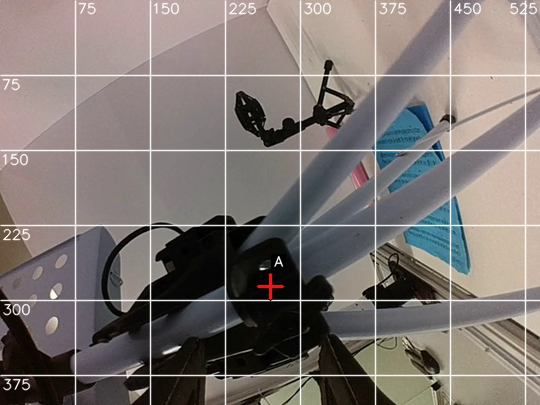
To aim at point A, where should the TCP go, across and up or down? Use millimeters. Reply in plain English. Correction is 3 millimetres to the right and 14 millimetres up.
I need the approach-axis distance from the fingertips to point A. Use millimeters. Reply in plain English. That'd be 19 millimetres.
